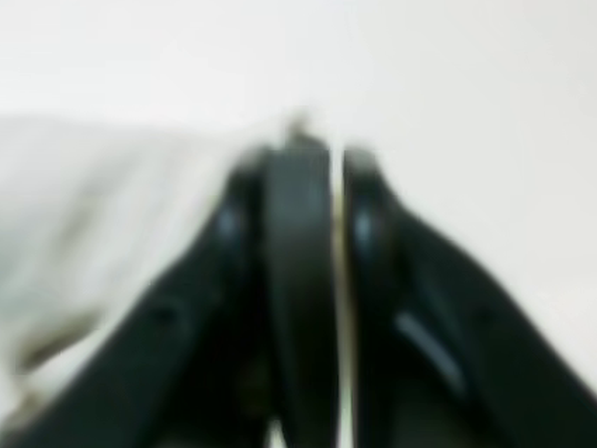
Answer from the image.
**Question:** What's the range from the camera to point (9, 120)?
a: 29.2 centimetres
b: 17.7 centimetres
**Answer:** a: 29.2 centimetres

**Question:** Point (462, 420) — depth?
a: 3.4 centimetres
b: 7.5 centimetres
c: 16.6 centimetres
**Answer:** b: 7.5 centimetres

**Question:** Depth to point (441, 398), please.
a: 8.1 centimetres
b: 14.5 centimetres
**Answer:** a: 8.1 centimetres

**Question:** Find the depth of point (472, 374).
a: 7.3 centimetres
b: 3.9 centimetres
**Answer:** a: 7.3 centimetres

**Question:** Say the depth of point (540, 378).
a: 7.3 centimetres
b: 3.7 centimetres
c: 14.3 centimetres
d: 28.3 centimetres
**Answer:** a: 7.3 centimetres

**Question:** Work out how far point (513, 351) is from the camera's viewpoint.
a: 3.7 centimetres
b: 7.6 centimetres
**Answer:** b: 7.6 centimetres

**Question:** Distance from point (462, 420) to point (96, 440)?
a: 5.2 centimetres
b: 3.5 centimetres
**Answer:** b: 3.5 centimetres

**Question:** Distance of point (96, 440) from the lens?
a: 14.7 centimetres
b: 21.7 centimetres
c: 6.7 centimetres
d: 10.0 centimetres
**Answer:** c: 6.7 centimetres

